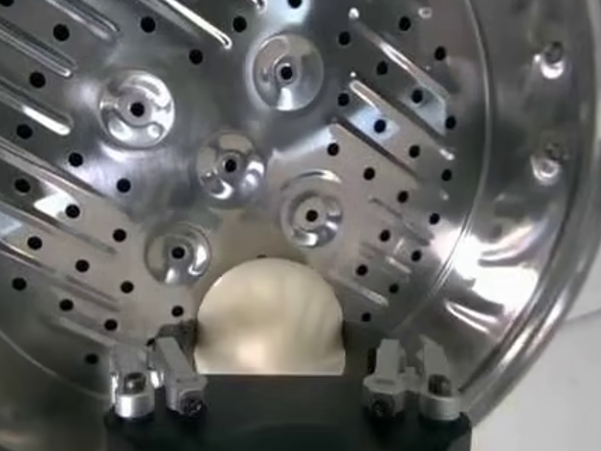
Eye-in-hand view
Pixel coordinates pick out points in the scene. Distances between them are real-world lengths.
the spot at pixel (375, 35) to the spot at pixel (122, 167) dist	5.3 in.
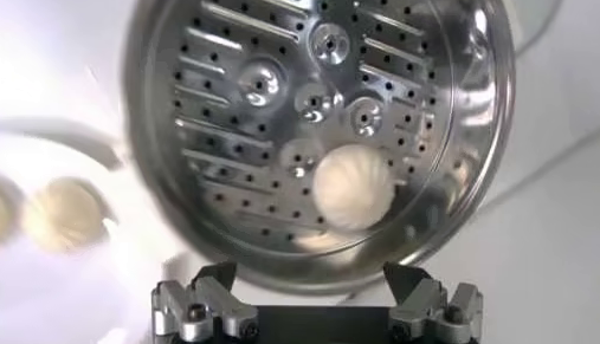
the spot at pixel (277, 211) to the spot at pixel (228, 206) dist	1.7 in.
